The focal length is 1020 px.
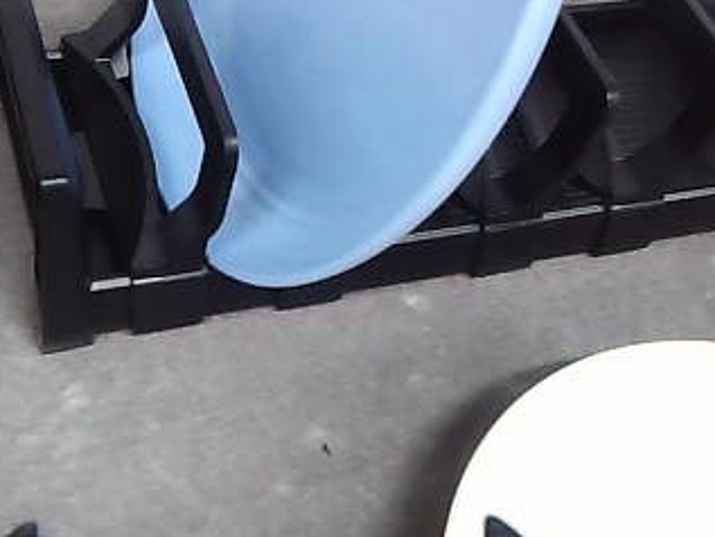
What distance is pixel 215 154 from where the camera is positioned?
29.5cm

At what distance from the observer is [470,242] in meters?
0.37

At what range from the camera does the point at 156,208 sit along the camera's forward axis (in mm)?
333

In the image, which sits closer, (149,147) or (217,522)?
(217,522)

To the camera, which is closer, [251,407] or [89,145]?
[251,407]

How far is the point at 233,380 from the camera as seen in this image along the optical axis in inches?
13.02

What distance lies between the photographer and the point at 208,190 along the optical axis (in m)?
0.30

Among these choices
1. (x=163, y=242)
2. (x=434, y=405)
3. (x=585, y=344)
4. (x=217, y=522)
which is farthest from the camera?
(x=585, y=344)

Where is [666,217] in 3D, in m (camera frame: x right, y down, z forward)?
(0.116, -0.019, 0.400)

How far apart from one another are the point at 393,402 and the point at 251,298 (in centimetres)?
5.9

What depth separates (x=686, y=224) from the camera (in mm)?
408

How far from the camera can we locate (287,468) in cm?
31.6

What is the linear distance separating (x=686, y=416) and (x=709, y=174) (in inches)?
4.08

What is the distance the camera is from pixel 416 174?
0.27m

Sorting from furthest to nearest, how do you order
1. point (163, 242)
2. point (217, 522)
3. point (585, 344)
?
point (585, 344), point (163, 242), point (217, 522)

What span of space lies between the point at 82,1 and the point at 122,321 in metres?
0.16

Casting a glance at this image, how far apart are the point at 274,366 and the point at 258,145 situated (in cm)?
7.4

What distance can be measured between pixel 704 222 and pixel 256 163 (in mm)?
183

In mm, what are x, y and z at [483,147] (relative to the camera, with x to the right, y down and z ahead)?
(31, -30, 259)

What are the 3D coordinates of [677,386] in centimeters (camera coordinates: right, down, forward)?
(10.5, 3.9, 35.0)

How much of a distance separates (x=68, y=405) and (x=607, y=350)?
174 millimetres

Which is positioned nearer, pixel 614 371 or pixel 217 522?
pixel 217 522

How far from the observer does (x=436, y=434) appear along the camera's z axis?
338mm
